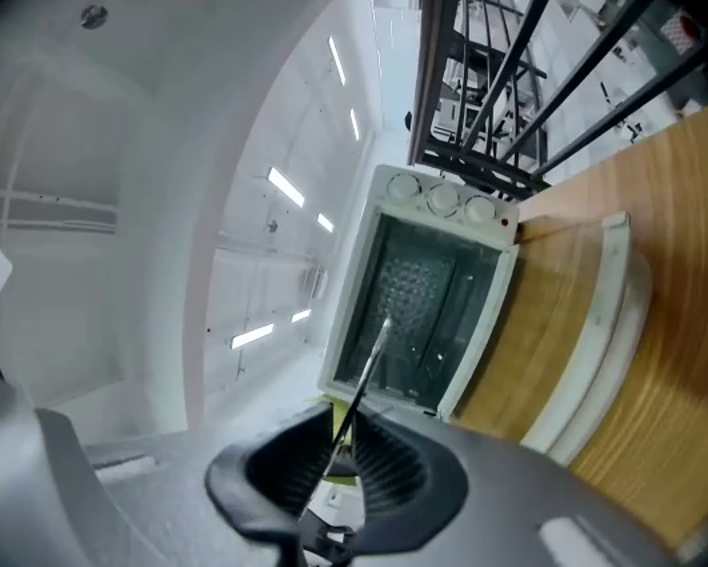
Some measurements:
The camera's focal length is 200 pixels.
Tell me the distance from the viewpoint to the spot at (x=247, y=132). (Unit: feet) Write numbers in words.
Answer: four feet
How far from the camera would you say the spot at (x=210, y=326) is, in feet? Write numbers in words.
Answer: nine feet
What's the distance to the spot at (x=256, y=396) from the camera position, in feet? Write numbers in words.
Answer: eleven feet
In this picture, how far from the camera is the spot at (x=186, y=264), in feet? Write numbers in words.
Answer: four feet
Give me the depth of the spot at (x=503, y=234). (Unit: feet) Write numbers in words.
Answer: one foot
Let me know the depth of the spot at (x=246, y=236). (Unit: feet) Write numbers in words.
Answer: eleven feet
